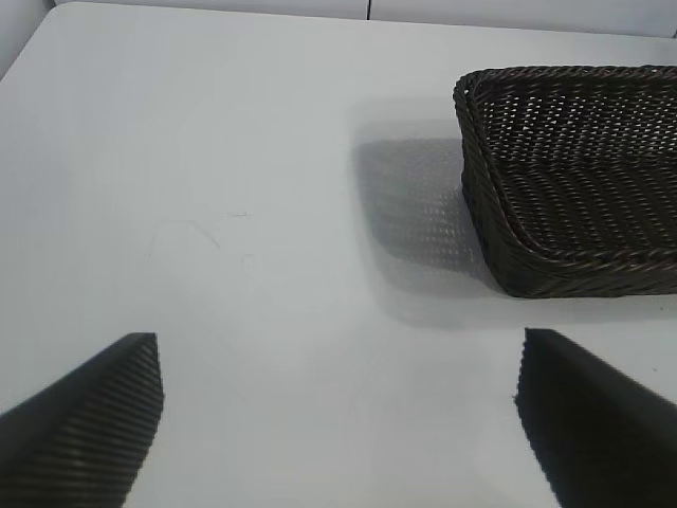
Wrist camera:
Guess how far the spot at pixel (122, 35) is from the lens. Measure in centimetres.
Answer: about 62.3 centimetres
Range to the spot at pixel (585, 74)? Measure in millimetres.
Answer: about 466 millimetres
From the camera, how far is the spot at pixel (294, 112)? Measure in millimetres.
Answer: about 560 millimetres
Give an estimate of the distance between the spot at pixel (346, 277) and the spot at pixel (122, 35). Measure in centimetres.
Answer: about 41.1 centimetres
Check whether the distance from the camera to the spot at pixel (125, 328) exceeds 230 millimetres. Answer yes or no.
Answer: yes
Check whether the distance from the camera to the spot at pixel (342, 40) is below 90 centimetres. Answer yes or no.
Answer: yes
